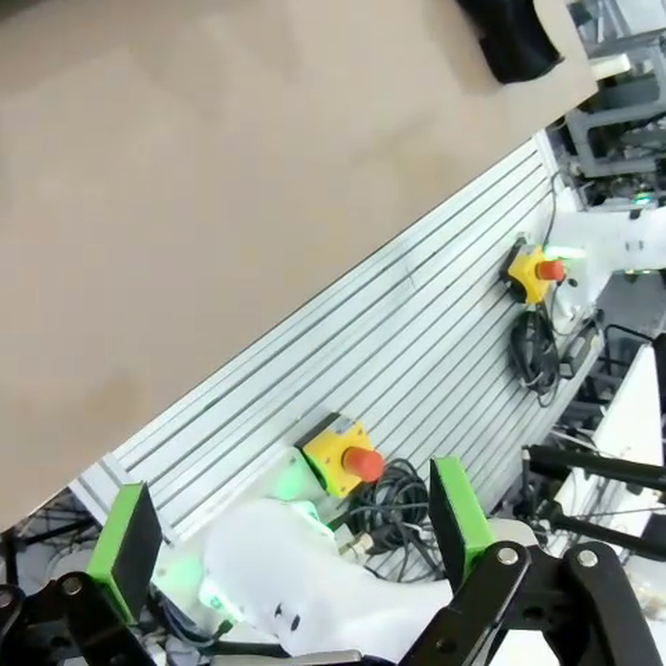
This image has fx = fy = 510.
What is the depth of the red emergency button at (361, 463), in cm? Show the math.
Actual size ≈ 4.8 cm
Edge pixels: (343, 459), (382, 469)
Size in pixels = sqrt((382 - 343)^2 + (469 - 459)^2) = 40 px
Depth = focal length * actual size / size in pixels = 510 * 4.8 / 40 = 61.2 cm
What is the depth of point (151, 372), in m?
0.394
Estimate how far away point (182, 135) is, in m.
0.390
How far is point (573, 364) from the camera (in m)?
0.933
